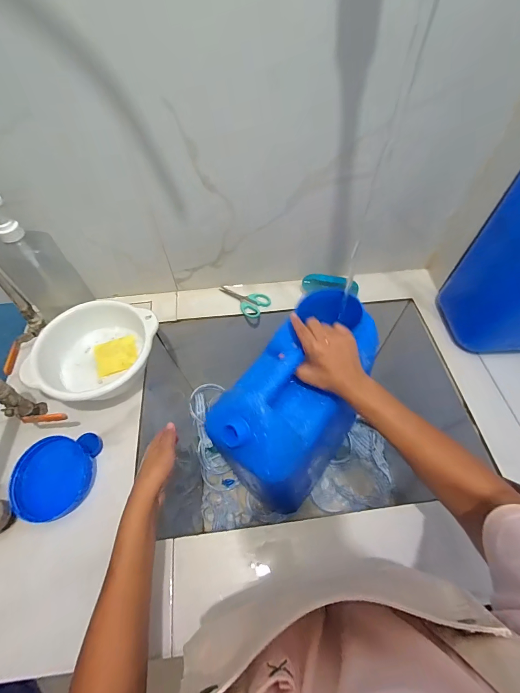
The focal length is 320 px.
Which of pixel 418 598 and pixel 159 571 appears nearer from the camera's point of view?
pixel 418 598

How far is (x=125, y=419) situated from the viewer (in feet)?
1.901

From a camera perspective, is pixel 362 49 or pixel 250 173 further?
pixel 250 173

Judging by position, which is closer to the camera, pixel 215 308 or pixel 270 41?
pixel 270 41

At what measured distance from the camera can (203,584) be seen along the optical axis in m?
0.445

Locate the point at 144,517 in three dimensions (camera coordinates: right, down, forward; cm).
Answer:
(-14.6, 21.5, 39.8)

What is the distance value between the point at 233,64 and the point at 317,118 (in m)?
0.136

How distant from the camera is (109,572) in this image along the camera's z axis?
1.183 feet

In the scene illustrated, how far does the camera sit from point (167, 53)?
0.404 m

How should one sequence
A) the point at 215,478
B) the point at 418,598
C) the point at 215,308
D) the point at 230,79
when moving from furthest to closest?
1. the point at 215,478
2. the point at 215,308
3. the point at 230,79
4. the point at 418,598

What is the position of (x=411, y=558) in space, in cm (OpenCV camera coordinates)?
(22.0, 30.8, 46.0)

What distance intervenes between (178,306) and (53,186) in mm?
301

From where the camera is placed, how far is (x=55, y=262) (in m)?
0.591

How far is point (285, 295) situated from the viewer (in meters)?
0.724

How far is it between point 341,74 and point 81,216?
1.532 ft

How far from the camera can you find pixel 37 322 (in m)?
0.584

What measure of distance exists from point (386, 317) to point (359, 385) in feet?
1.312

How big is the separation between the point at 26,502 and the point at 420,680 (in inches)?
21.48

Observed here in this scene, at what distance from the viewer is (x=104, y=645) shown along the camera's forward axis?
0.317 metres

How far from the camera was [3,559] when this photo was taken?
44.9cm

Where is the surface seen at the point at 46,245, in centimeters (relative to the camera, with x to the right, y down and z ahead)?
(-36.7, -17.5, 54.5)

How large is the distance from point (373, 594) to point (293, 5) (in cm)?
66.3

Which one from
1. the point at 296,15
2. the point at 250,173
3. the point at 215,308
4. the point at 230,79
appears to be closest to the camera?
the point at 296,15
